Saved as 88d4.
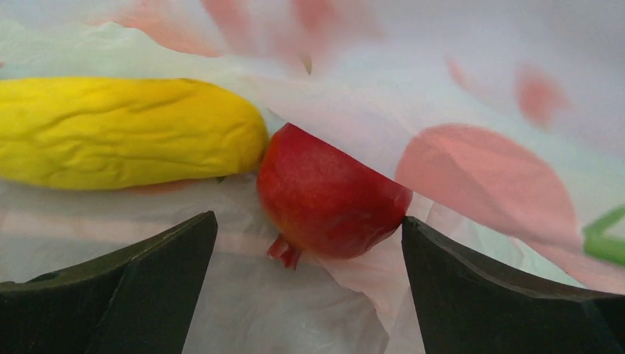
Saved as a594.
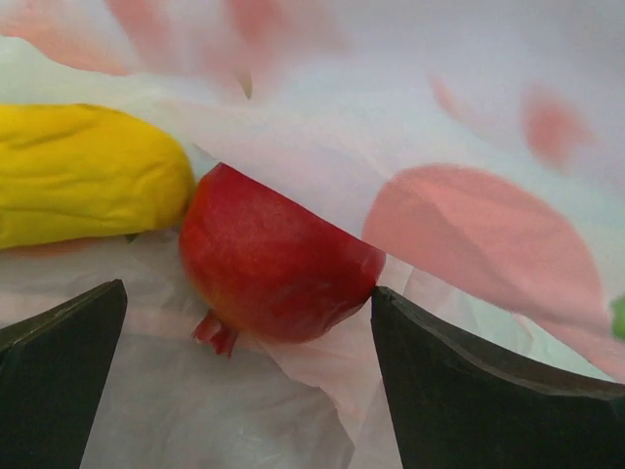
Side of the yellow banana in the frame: left.
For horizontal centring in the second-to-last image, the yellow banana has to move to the right.
